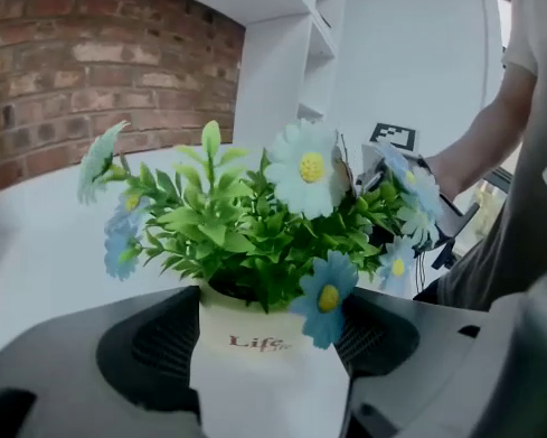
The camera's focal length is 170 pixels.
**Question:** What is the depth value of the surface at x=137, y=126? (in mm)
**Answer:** 333 mm

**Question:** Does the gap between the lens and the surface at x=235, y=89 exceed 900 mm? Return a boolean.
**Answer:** false

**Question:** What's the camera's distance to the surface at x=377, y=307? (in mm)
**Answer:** 56 mm

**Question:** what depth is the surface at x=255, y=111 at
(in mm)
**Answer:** 468 mm

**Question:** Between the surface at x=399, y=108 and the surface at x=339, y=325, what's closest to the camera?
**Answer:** the surface at x=339, y=325

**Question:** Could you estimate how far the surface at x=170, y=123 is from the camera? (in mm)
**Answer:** 410 mm

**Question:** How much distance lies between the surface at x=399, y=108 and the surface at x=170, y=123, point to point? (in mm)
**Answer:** 792 mm

